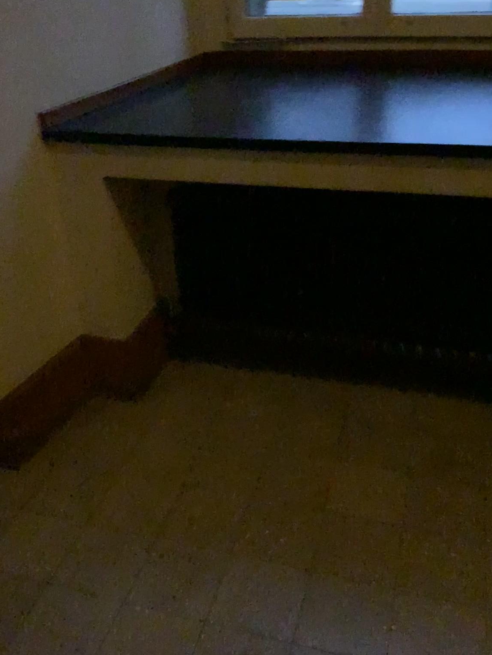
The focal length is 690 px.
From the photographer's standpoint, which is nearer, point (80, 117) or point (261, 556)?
point (261, 556)

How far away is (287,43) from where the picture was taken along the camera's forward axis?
8.51 ft

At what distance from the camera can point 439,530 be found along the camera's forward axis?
5.91 feet

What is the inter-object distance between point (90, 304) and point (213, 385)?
0.51m

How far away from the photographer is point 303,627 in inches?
62.0

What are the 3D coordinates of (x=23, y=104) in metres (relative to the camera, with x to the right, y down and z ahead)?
(-0.61, -0.61, 1.84)

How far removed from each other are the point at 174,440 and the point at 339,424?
51cm

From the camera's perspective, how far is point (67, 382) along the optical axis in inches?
87.3

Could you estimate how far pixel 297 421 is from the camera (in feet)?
7.24

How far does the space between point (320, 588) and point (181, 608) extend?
33 centimetres

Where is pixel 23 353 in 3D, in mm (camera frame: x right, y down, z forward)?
(-668, 77, 2054)

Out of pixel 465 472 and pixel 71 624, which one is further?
pixel 465 472

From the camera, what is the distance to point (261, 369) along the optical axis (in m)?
2.45

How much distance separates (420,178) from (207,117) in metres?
1.09

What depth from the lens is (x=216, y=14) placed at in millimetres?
2603

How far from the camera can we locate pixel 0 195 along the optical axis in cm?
183

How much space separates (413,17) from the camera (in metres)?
2.42

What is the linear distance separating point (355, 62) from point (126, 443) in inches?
64.4

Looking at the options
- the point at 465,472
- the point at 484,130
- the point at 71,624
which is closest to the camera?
the point at 71,624

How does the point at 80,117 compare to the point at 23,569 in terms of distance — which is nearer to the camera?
the point at 23,569

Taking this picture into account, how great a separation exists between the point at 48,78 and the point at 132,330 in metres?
0.83

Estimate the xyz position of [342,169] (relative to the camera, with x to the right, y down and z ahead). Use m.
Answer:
(0.25, -0.40, 1.75)

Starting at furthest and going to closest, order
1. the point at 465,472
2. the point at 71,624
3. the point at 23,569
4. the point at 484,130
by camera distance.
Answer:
the point at 465,472 > the point at 484,130 > the point at 23,569 > the point at 71,624
